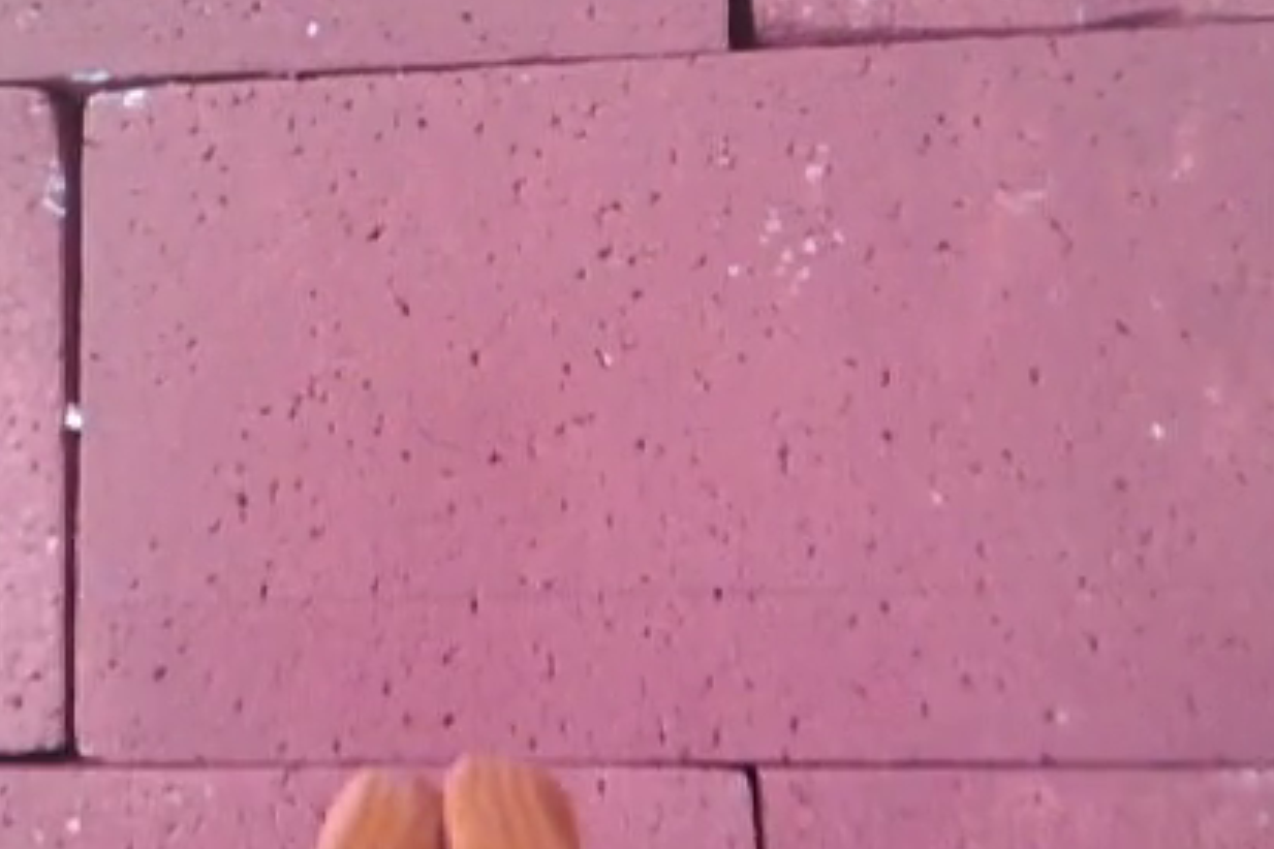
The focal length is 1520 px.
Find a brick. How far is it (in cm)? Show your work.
Pixel: (773, 401)
Edge pixels: (765, 57), (765, 754)
Size in the image = 754 - 57 = 697 px
Physical size ≈ 11.6 cm
Distance from the camera = focal length × physical size / size in the image = 1520 × 11.6 / 697 = 25.3 cm
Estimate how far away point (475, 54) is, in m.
0.265
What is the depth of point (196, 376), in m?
0.264
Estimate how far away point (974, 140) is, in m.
0.253
